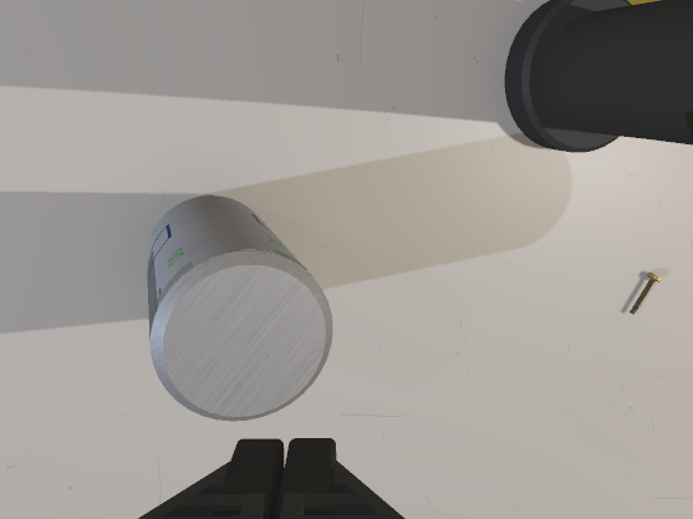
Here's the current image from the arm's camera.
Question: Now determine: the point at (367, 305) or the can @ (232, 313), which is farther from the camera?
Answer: point at (367, 305)

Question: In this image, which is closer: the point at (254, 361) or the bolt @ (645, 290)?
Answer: point at (254, 361)

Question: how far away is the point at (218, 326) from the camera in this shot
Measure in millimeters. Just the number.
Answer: 208

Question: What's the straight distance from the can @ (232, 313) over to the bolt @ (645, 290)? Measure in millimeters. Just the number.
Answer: 327

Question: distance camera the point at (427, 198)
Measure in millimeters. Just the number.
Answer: 357

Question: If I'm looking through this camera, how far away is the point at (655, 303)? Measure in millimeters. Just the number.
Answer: 436

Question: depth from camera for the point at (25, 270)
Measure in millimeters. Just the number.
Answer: 297

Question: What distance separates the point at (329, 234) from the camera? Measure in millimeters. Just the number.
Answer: 343

